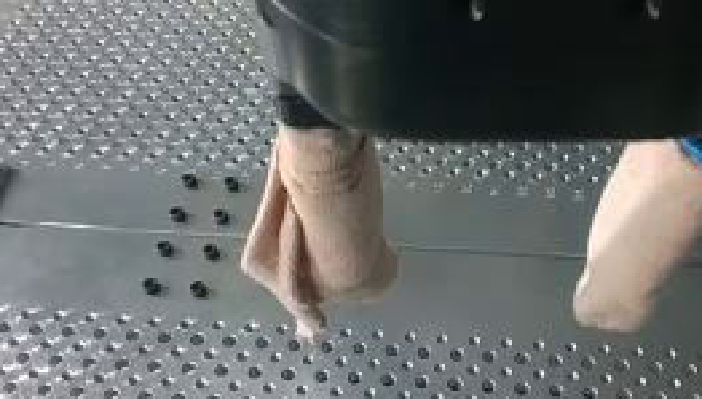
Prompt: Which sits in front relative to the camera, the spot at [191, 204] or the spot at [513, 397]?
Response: spot at [513, 397]

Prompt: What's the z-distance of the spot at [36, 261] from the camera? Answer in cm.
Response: 56.4

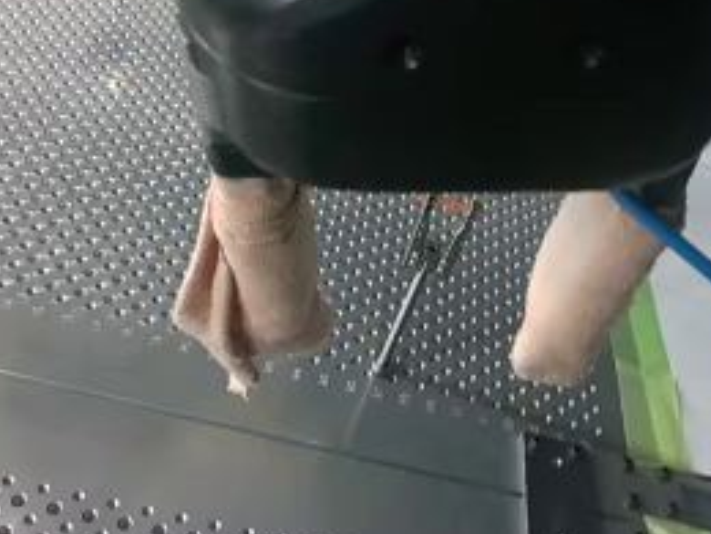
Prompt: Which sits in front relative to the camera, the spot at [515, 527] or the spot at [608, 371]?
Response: spot at [515, 527]

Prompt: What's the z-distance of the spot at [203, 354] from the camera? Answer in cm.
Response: 57.9

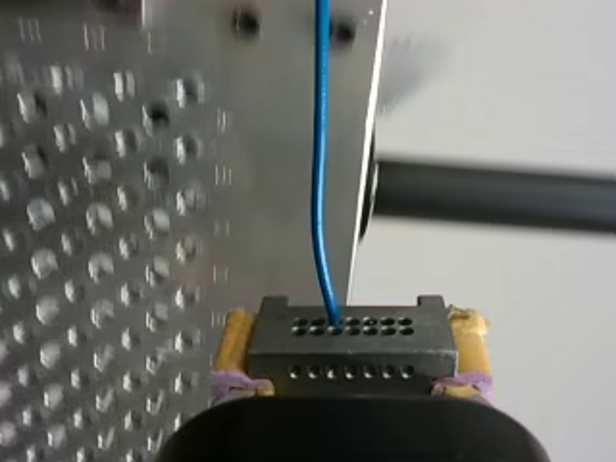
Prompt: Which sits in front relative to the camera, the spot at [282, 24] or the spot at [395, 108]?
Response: spot at [282, 24]

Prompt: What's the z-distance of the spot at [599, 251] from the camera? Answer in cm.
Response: 24.9

